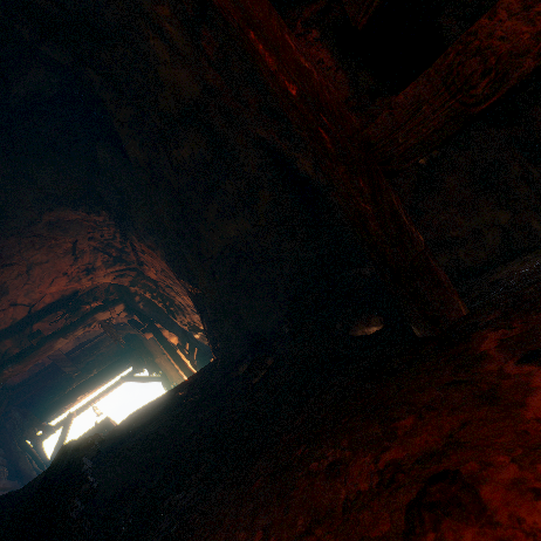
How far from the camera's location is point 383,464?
1.00 m

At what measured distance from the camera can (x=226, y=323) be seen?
15.6 ft

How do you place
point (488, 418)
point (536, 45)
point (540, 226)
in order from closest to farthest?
point (488, 418) → point (536, 45) → point (540, 226)

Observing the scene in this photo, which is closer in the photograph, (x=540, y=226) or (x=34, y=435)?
(x=540, y=226)

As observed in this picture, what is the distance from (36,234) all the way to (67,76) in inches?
121

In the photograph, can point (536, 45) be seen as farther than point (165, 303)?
No

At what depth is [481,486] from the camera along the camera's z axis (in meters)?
0.79

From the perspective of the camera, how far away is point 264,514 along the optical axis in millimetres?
1276

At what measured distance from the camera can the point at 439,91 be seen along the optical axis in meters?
1.28

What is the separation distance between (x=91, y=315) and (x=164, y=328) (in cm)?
169

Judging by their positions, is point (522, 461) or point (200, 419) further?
point (200, 419)

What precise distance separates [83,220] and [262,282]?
16.8 ft

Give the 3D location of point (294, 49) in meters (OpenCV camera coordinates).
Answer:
(0.11, -0.97, 1.64)

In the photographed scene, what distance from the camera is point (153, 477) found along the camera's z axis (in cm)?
270

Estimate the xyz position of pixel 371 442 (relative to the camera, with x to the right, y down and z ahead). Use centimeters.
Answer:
(31, 53, 113)

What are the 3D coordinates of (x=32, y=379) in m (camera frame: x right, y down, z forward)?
(-6.31, 2.92, 10.60)

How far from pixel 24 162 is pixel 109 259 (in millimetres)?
2864

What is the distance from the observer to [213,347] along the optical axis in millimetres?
5565

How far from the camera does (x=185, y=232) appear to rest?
501 cm

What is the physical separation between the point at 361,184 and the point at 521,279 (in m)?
1.03

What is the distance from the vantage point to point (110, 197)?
6889mm

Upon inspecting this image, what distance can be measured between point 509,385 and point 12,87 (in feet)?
20.7

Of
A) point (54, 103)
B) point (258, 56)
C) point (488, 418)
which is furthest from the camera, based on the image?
point (54, 103)
